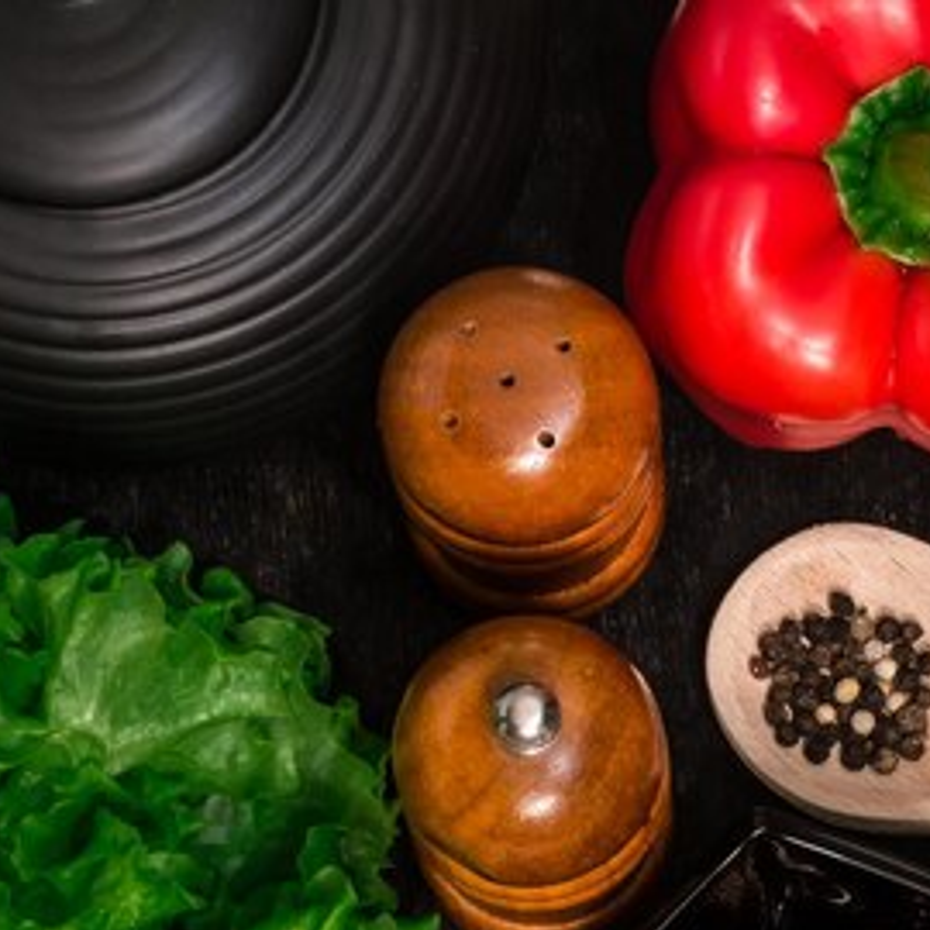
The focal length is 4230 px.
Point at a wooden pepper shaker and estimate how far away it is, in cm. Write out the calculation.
Location: (525, 442)
Edge pixels: (487, 270), (566, 614)
Size in pixels = sqrt((566 - 487)^2 + (614 - 270)^2) = 353 px
Real size ≈ 4.9 cm
Depth = focal length * real size / size in pixels = 4230 * 4.9 / 353 = 58.7 cm
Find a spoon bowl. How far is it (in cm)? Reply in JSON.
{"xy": [890, 594], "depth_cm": 66.1}
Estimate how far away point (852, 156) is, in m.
0.621
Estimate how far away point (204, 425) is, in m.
0.622
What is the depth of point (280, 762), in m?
0.618
